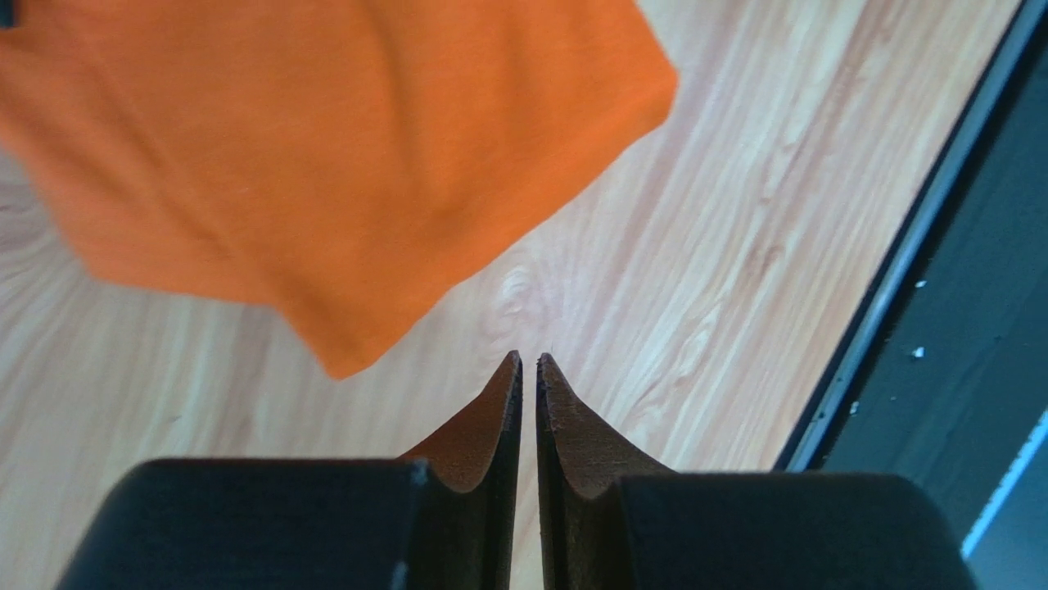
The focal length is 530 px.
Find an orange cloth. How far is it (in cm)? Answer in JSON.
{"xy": [296, 156], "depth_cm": 19.7}
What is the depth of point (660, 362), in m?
0.26
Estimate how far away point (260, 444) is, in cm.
23.4
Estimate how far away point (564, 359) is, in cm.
24.6
